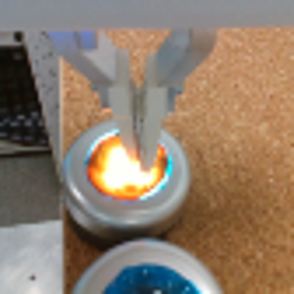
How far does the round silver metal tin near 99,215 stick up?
0.038 metres
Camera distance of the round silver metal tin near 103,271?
0.154 metres
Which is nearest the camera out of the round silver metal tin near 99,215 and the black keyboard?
the round silver metal tin
